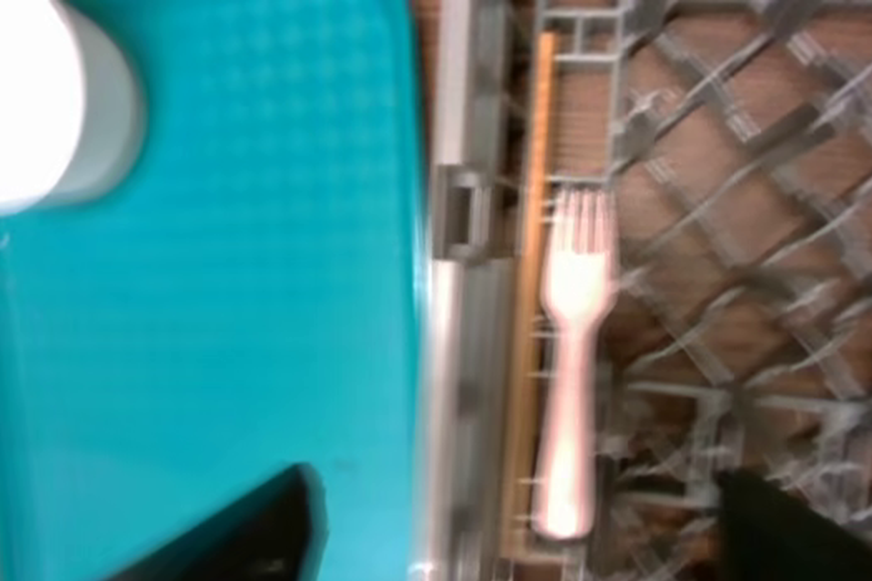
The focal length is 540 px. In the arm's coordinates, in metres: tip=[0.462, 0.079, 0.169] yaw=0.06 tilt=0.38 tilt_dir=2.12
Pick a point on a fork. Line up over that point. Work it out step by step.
Fork: at (582, 243)
Going straight down, the gripper lands at: (576, 353)
Offset right in the picture ≈ 0.002 m
Offset up in the picture ≈ 0.044 m
Picture right, in the arm's axes = (cos(yaw), sin(yaw)) = (cos(0.06), sin(0.06)) = (0.998, 0.060)
Picture up, in the arm's axes = (-sin(yaw), cos(yaw)) = (-0.060, 0.998)
Move = offset right × picture right + offset up × picture up = 0.002 × (0.998, 0.060) + 0.044 × (-0.060, 0.998) = (-0.001, 0.044) m
Target = tip + move = (0.462, 0.079) + (-0.001, 0.044) = (0.461, 0.123) m
Length of the move = √((-0.001)² + 0.044²) = 0.044 m
Lined up already (within 0.02 m)? 0.044 ≥ 0.02, so no
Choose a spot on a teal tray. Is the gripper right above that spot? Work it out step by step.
Teal tray: at (206, 322)
Going straight down, the gripper lands at: (576, 353)
Offset right in the picture ≈ -0.214 m
Offset up in the picture ≈ -0.002 m
Picture right, in the arm's axes = (cos(yaw), sin(yaw)) = (cos(0.06), sin(0.06)) = (0.998, 0.060)
Picture up, in the arm's axes = (-sin(yaw), cos(yaw)) = (-0.060, 0.998)
Move = offset right × picture right + offset up × picture up = -0.214 × (0.998, 0.060) + (-0.002) × (-0.060, 0.998) = (-0.213, -0.015) m
Target = tip + move = (0.462, 0.079) + (-0.213, -0.015) = (0.249, 0.064) m
Length of the move = √((-0.213)² + (-0.015)²) = 0.214 m
Lined up (within 0.02 m)? 0.214 ≥ 0.02, so no
